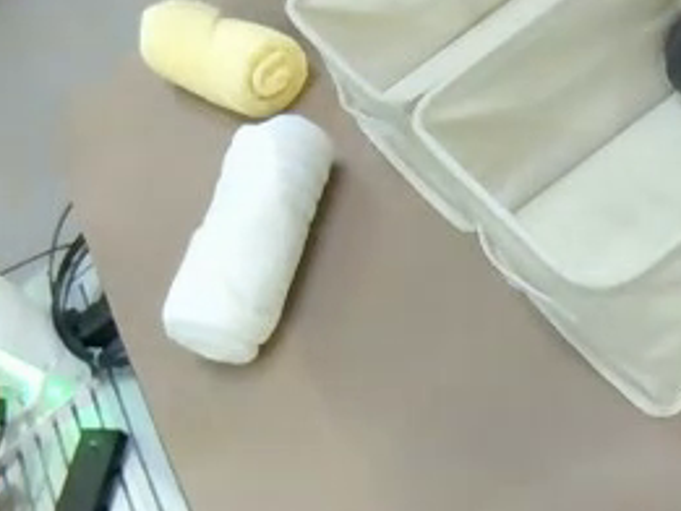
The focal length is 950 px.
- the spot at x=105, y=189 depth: 99.9 centimeters.
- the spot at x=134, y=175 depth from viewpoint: 98.5 centimeters.
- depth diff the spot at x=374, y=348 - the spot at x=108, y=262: -22.5 centimeters.
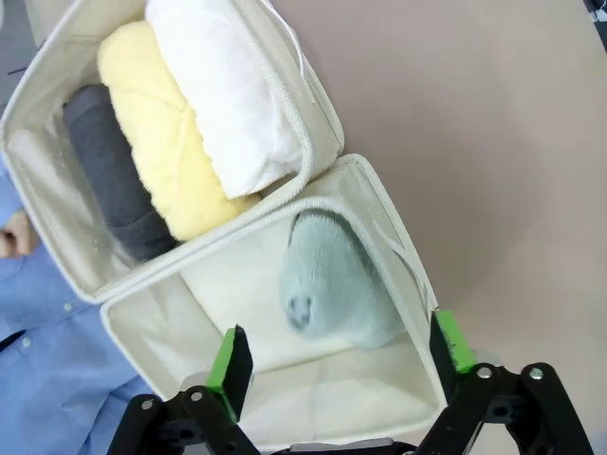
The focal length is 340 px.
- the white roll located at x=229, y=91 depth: 24.5 centimeters.
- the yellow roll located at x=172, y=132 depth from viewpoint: 27.3 centimeters.
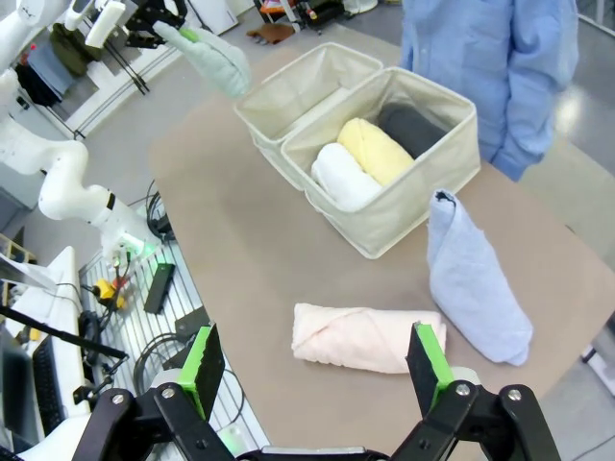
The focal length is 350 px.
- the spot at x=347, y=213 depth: 47.9 centimeters.
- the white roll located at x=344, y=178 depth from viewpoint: 58.3 centimeters.
